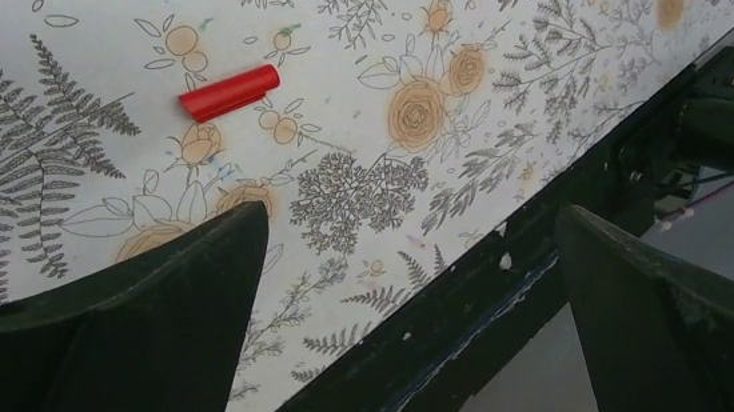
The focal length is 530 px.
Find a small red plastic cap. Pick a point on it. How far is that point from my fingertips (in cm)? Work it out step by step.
Where the fingertips would meet: pixel (411, 214), depth: about 14.9 cm
Small red plastic cap: pixel (218, 99), depth: about 21.8 cm
Ahead = object depth - fingertip depth = 21.8 - 14.9 = 6.9 cm
Right of the fingertips: about -8.2 cm
Down from the fingertips: about -4.0 cm
Straight-line distance = sqrt(ahead^2 + right^2 + down^2) = sqrt(6.9^2 + (-8.2)^2 + (-4.0)^2) = 11.4 cm
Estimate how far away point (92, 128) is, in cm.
20.0
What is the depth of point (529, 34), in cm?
33.2
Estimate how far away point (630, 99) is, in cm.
42.0
